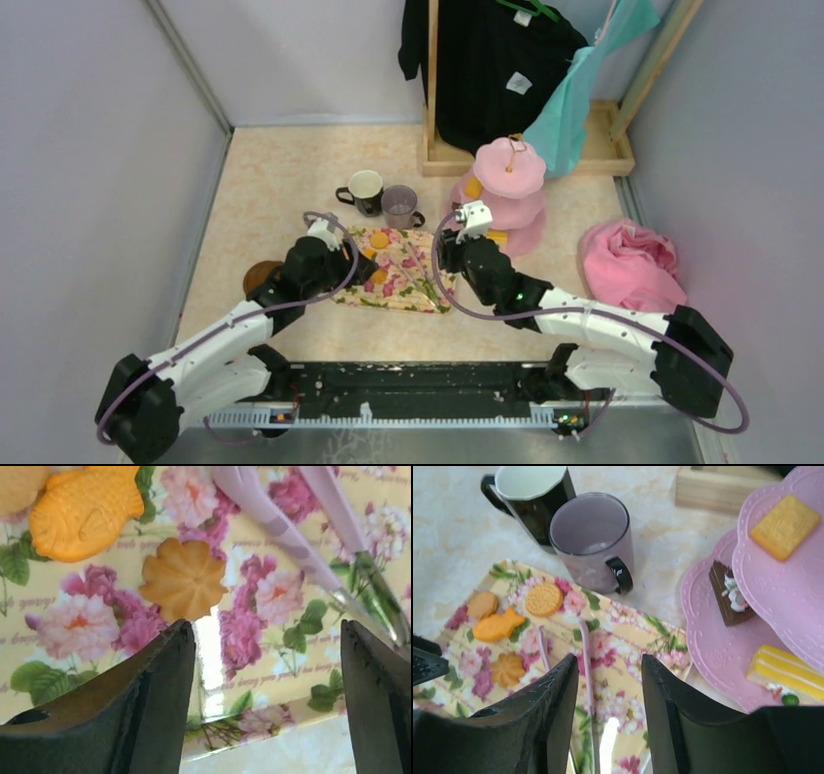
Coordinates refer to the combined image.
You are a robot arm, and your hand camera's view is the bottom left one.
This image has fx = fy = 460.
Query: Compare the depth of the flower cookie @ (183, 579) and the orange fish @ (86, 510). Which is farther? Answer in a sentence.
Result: Looking at the flower cookie @ (183, 579) and the orange fish @ (86, 510), the one further back is the flower cookie.
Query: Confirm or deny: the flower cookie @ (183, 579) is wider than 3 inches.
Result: no
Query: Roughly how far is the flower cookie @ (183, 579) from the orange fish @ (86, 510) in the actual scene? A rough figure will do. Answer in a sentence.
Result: Measured in 3D, the distance from the flower cookie @ (183, 579) to the orange fish @ (86, 510) is 2 inches.
